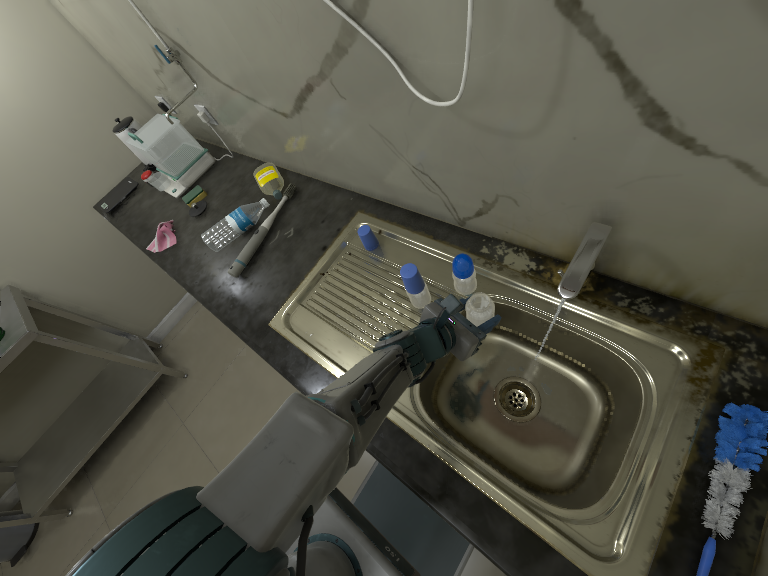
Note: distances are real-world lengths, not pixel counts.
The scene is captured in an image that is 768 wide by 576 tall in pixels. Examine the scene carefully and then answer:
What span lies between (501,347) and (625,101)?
631mm

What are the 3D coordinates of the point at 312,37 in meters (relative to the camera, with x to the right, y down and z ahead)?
(-0.148, -0.520, 0.631)

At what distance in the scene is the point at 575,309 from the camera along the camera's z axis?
0.686 metres

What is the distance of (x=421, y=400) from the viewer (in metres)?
0.705

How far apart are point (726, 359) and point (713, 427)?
5.21 inches

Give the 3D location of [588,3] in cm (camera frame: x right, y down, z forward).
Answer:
(23.8, -33.1, 35.3)

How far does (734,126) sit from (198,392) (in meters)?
2.399

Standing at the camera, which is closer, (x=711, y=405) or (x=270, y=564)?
(x=270, y=564)

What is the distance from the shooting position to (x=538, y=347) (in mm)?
826

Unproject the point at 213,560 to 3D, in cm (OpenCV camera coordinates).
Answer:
(-8.6, 13.7, 15.3)

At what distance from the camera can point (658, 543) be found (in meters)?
0.481

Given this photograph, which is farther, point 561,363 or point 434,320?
point 561,363

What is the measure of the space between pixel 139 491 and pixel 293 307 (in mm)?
1760

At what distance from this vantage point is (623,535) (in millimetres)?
499

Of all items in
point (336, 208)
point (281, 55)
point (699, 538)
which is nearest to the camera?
point (699, 538)

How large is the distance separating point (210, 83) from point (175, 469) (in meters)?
1.957

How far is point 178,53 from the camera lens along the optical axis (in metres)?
1.005

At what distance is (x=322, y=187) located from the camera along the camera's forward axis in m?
1.155

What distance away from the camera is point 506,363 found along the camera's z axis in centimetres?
85.5

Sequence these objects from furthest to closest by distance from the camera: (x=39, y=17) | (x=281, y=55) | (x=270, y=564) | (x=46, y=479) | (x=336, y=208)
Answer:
(x=46, y=479), (x=39, y=17), (x=336, y=208), (x=281, y=55), (x=270, y=564)

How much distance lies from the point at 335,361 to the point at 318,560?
1.300 ft

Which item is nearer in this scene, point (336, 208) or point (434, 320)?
point (434, 320)

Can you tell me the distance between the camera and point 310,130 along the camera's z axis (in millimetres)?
929
